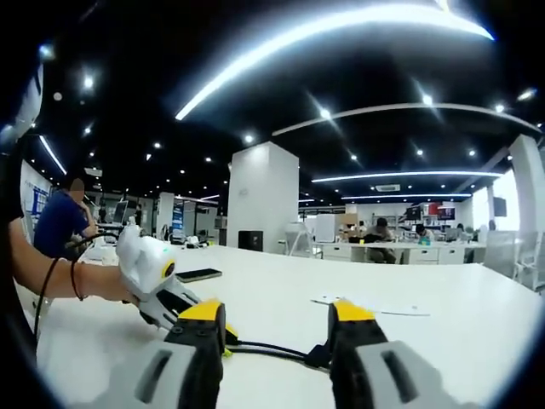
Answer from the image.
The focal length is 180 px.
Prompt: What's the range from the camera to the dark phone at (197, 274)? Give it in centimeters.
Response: 54.3 cm

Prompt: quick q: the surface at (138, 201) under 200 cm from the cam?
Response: no

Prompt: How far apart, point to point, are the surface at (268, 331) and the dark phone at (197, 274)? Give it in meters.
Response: 0.373 m

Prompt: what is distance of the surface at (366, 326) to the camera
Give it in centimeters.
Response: 6.6 cm

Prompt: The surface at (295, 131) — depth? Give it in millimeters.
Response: 3019 mm

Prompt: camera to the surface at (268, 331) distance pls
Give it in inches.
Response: 10.5 in

